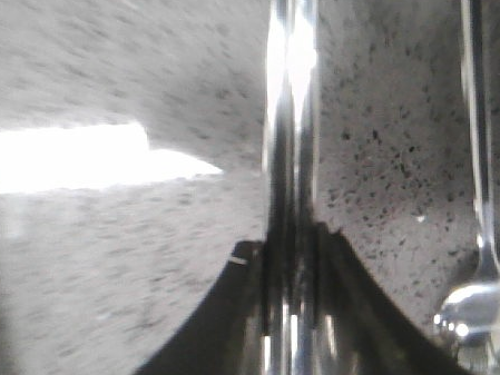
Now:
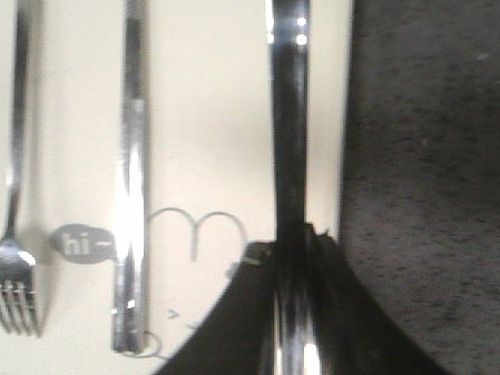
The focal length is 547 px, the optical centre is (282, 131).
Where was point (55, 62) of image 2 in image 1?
out of view
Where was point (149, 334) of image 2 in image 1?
out of view
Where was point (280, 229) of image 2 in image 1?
on the gripper
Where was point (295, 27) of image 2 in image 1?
moved
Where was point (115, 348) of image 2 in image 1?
out of view
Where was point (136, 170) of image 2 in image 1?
out of view
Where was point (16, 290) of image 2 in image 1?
out of view
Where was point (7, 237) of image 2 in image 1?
out of view
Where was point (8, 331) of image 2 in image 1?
out of view
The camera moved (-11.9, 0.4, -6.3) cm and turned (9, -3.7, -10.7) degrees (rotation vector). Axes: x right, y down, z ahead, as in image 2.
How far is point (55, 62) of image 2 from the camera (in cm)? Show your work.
Match in image 1: out of view, so can't triangulate
Depth by eye ≈ 24.7 cm
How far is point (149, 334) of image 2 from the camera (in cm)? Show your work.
Match in image 1: out of view, so can't triangulate
Depth by eye ≈ 25.1 cm
